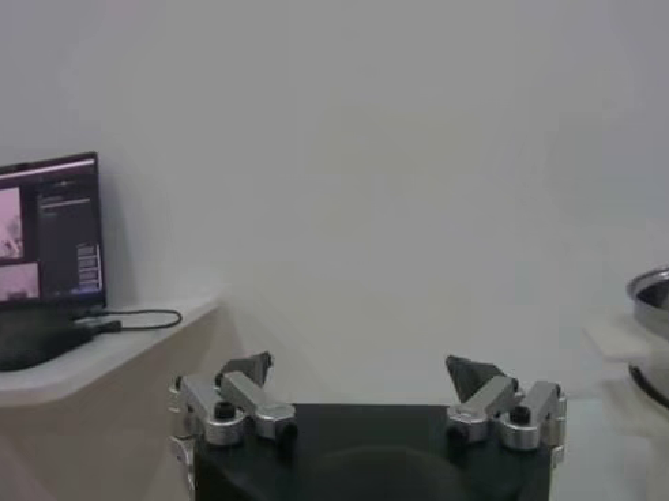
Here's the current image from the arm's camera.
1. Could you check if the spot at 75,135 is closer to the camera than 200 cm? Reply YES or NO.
YES.
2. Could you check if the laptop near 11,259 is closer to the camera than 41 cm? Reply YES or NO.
NO.
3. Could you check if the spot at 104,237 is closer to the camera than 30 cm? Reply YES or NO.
NO.
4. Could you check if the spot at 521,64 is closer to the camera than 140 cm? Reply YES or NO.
YES.
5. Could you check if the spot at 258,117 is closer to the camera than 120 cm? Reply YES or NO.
YES.
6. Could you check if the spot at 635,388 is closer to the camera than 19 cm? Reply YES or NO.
NO.
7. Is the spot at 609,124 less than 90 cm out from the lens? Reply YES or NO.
YES.
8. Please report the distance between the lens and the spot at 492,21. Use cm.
62.7 cm, roughly.
